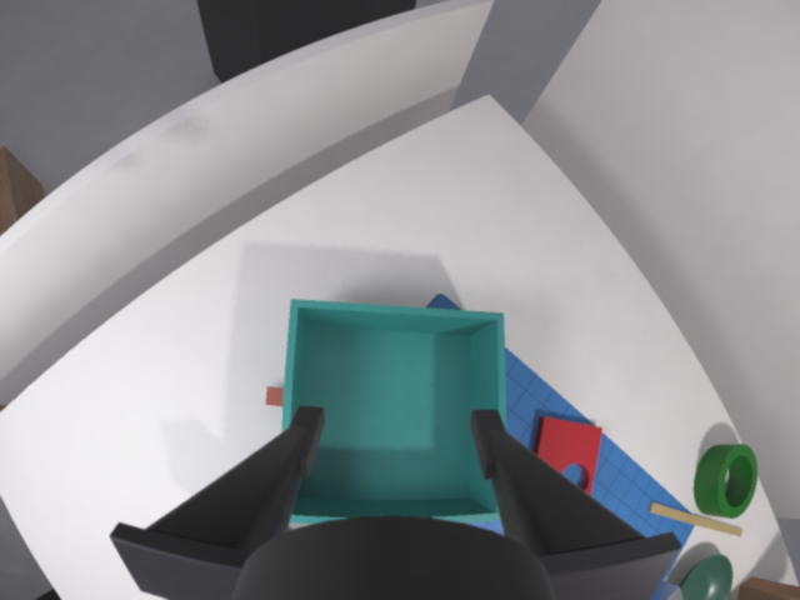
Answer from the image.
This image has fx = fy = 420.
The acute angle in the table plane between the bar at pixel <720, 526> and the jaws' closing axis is 23 deg.
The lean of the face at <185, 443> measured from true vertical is 90 deg.
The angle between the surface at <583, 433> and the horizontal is 0 deg.
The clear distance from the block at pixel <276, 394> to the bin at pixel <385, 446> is 6 mm.
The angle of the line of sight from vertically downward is 18 deg.
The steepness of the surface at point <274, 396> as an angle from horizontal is 0 deg.
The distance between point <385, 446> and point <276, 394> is 121 mm.
